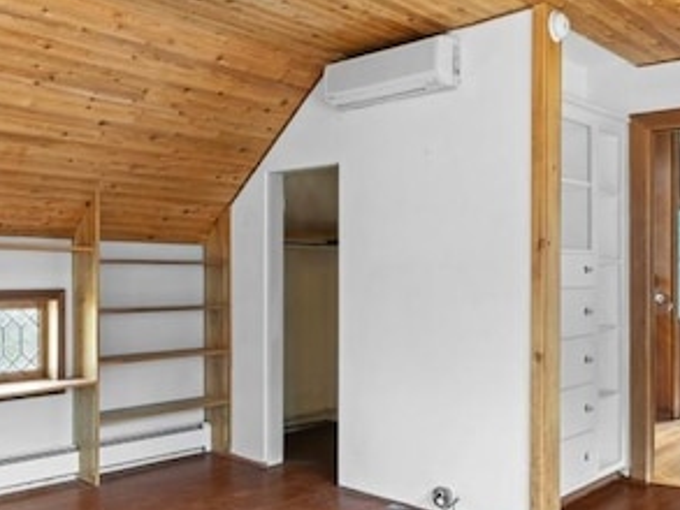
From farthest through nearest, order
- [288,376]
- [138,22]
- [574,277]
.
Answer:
[288,376] > [574,277] > [138,22]

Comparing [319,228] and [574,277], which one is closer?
[574,277]

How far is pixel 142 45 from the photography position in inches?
140

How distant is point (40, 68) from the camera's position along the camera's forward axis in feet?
11.3

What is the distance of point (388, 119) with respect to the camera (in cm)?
412

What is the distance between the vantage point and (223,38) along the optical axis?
3.74m

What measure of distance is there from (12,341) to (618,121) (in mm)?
3969

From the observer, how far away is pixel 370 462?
4.18 meters

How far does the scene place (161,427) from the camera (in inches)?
201

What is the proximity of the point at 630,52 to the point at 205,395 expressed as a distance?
11.8 feet

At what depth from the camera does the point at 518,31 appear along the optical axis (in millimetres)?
3553

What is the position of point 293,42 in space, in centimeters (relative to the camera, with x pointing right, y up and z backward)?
(-24, 112, -395)

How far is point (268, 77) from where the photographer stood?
4234 millimetres

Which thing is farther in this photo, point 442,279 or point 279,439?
point 279,439

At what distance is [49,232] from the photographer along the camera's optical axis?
4598 millimetres

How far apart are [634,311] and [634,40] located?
1639 millimetres

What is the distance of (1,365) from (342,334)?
6.74 ft

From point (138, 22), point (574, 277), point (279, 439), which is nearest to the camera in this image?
point (138, 22)

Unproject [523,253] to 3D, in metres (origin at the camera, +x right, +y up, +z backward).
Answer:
(0.87, 0.00, -3.52)

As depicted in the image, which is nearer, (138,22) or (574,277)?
(138,22)

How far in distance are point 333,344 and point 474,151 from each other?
9.78 ft

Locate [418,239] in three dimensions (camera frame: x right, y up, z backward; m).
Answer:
(0.42, 0.08, -3.97)

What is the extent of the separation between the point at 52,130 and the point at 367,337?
79.2 inches
